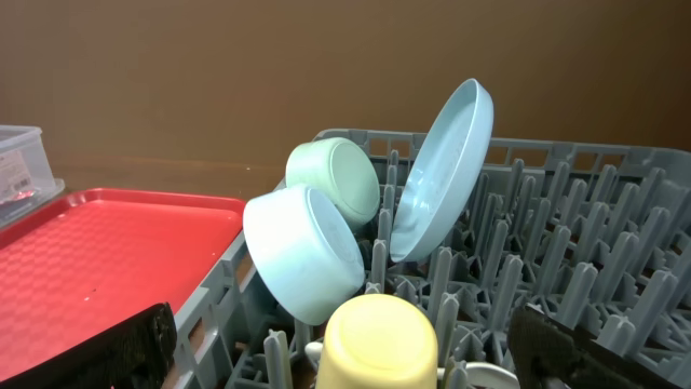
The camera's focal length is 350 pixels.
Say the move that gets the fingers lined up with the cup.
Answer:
1.8 centimetres to the right and 6.5 centimetres down.
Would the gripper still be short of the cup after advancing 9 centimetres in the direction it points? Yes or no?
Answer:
No.
